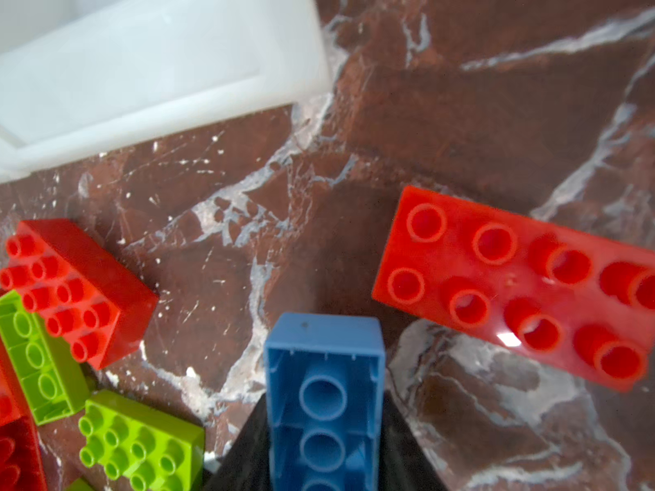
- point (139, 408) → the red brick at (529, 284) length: 169 mm
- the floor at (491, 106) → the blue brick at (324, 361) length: 85 mm
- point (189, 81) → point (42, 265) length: 103 mm
